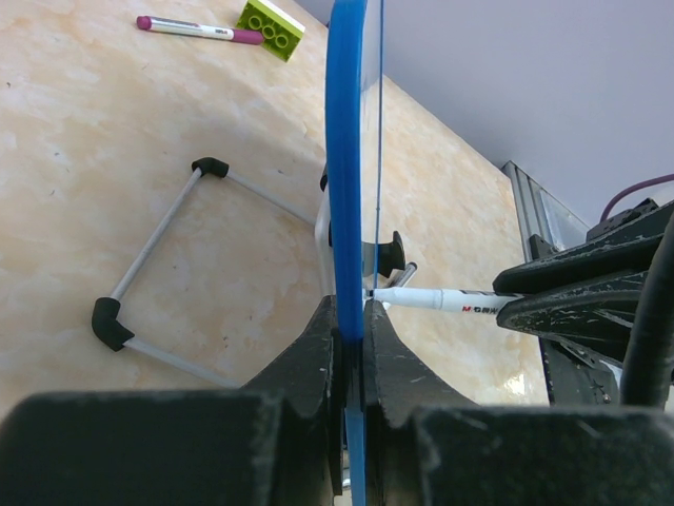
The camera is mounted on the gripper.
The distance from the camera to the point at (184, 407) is 34 mm.
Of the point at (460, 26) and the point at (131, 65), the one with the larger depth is the point at (460, 26).
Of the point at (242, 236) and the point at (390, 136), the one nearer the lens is the point at (242, 236).
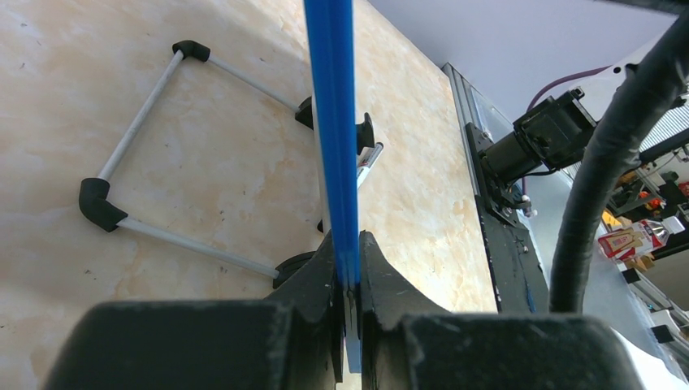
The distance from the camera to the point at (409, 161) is 393 mm.
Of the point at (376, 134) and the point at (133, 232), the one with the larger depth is the point at (376, 134).
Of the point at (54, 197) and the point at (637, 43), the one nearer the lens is the point at (54, 197).
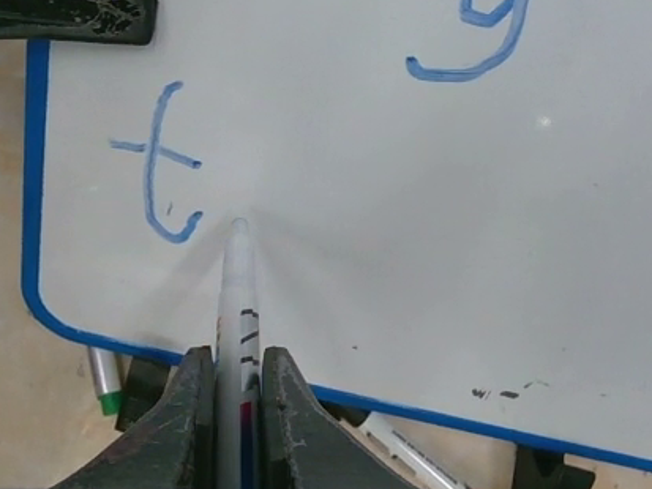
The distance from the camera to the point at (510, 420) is 247 mm.
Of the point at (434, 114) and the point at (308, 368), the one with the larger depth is the point at (308, 368).
